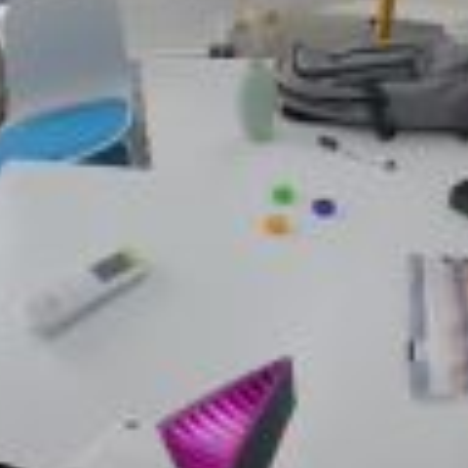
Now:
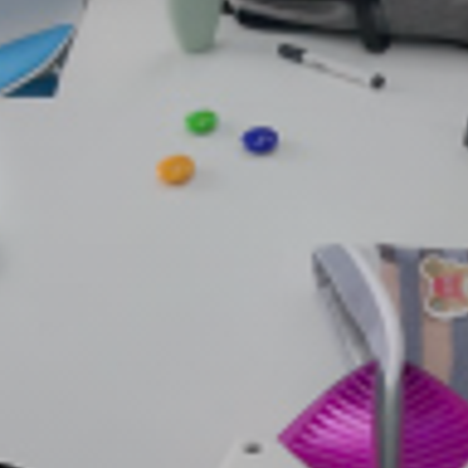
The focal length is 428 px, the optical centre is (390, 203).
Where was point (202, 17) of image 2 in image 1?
[263, 115]
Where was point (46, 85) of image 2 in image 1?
[119, 154]
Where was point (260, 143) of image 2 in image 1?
[324, 209]
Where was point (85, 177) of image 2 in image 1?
[210, 228]
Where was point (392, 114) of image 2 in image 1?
[401, 188]
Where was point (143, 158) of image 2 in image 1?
[249, 217]
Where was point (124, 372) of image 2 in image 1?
[272, 330]
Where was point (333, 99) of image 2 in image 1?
[363, 178]
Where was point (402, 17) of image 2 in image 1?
[404, 114]
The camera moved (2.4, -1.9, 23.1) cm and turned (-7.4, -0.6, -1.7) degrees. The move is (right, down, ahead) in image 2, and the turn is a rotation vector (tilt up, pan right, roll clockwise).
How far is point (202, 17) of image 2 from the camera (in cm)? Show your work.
Same point in image 1: (263, 115)
Lens distortion: too large to triangulate
Depth by eye ≈ 44.4 cm
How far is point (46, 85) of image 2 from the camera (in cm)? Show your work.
Same point in image 1: (119, 154)
Lens distortion: too large to triangulate
Depth by eye ≈ 54.0 cm
